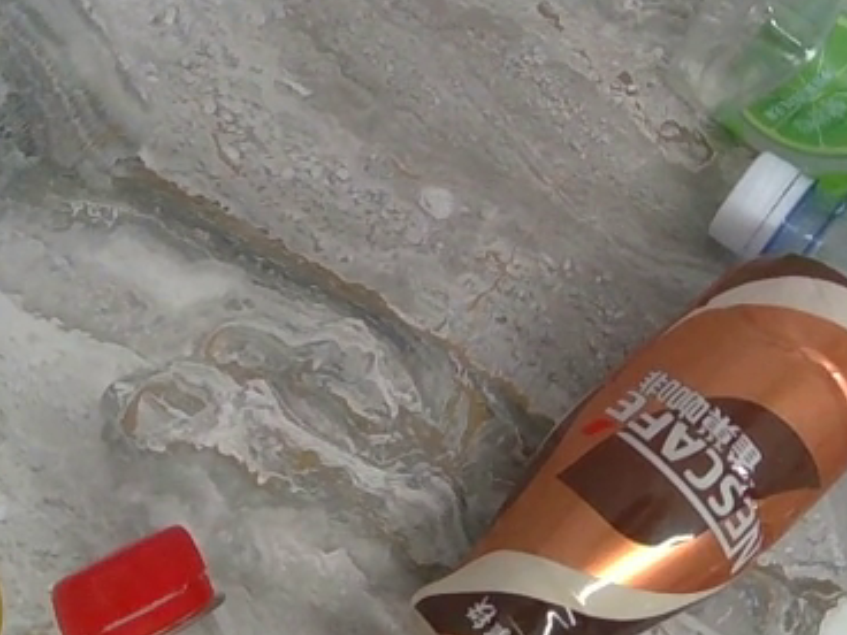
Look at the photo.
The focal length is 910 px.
Using the usual image convention with the origin at the top-left corner, which has a smaller row index: the red-capped bottle at (136, 594) or the copper-brown coffee bottle at (689, 486)?

The copper-brown coffee bottle

If the red-capped bottle at (136, 594) started tipping sideways toward the copper-brown coffee bottle at (689, 486), which side of the red-capped bottle at (136, 594), right or left as the camera sees it, would need a brace?

Right

Viewing this photo the right way up, on which side of the copper-brown coffee bottle at (689, 486) does the red-capped bottle at (136, 594) appear: right or left?

Left

